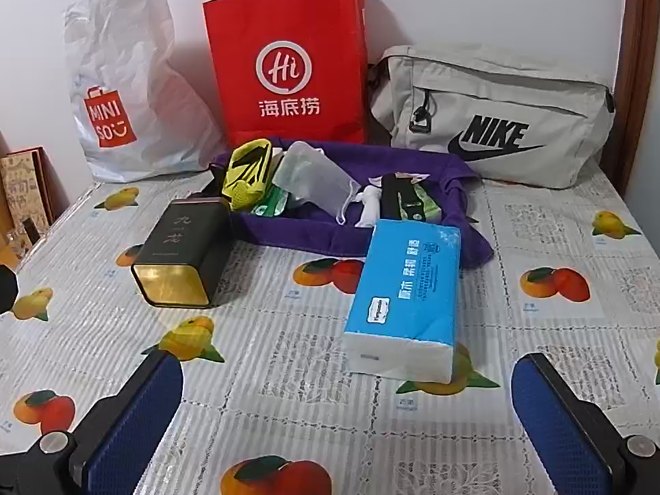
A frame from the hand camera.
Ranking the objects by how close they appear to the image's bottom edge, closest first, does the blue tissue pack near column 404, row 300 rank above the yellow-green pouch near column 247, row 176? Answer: yes
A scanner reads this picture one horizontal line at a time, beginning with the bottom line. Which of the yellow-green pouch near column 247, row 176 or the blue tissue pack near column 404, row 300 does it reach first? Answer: the blue tissue pack
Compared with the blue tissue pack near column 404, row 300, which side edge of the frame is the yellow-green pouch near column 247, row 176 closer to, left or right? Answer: left
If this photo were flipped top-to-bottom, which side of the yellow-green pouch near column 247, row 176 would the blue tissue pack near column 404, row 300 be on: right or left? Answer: right
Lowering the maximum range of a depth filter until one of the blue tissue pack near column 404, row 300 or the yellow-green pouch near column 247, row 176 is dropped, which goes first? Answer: the yellow-green pouch
